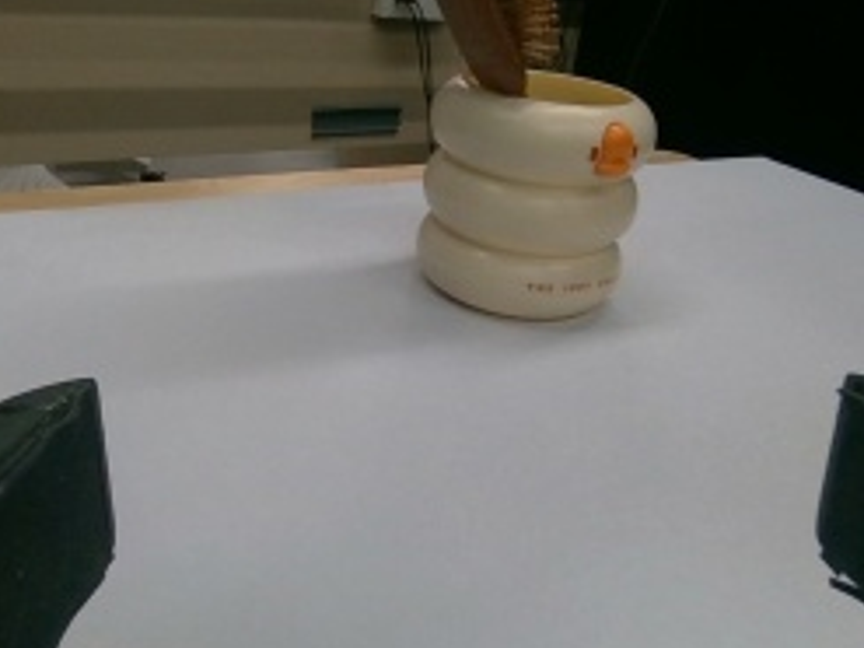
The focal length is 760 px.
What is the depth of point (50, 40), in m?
1.29
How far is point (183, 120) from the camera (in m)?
1.47
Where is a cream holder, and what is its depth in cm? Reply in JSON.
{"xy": [536, 159], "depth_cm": 31.5}
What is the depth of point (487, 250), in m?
0.34
